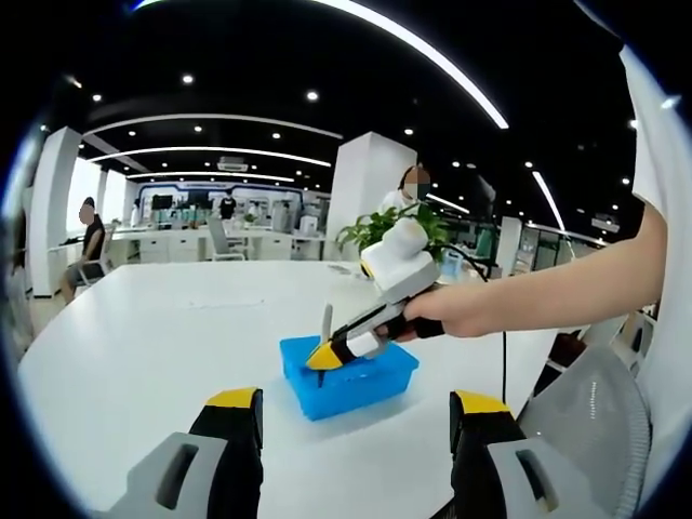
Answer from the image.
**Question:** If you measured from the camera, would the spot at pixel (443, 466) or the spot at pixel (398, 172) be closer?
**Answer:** spot at pixel (443, 466)

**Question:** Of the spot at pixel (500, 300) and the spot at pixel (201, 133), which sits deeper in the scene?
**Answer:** spot at pixel (201, 133)

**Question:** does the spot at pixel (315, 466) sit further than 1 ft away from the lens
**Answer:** Nope.

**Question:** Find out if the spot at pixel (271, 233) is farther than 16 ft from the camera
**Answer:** Nope.

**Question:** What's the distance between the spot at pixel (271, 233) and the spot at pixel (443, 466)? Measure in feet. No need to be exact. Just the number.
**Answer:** 9

